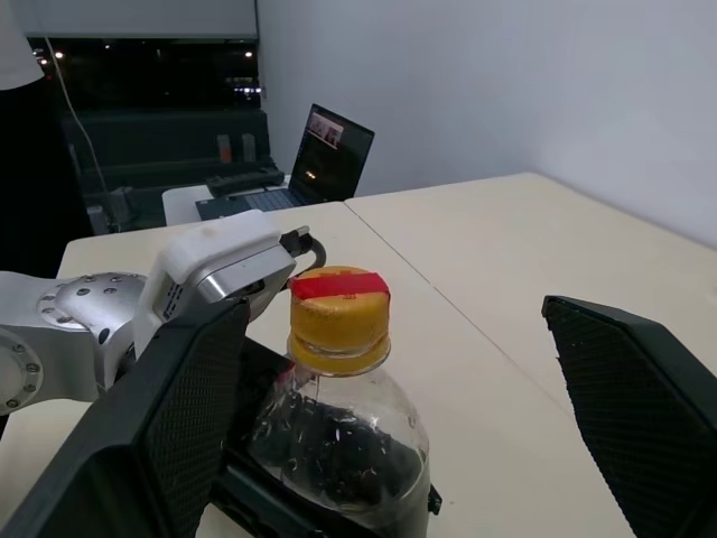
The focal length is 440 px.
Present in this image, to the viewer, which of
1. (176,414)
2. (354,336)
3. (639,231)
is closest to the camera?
(176,414)

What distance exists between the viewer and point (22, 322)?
19.2 centimetres

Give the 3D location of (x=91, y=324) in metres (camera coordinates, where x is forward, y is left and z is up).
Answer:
(0.197, 0.115, -0.026)

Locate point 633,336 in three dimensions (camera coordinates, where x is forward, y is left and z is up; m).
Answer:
(0.072, -0.047, -0.012)

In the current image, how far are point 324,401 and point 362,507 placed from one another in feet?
0.112

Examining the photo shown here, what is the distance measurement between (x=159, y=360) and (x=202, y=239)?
0.234 ft

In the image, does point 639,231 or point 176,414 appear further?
point 639,231

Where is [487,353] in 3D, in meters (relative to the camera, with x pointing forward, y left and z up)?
(0.389, -0.123, -0.076)

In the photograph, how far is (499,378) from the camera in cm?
36.3

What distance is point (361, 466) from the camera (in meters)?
0.125

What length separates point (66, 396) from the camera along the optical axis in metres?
0.213

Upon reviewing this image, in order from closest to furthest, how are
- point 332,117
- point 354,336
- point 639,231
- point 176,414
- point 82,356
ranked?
point 176,414
point 354,336
point 82,356
point 639,231
point 332,117

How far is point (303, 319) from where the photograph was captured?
10.8cm

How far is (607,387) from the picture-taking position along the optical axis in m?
0.077

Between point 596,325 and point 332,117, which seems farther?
point 332,117

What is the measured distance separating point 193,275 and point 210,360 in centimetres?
5.6

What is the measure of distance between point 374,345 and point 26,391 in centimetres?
18.4

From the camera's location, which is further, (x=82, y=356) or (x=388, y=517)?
(x=82, y=356)

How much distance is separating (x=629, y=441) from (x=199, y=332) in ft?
0.241

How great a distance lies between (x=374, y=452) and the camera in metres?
0.126

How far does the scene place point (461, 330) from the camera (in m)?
0.419

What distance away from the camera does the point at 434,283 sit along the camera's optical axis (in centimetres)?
48.9
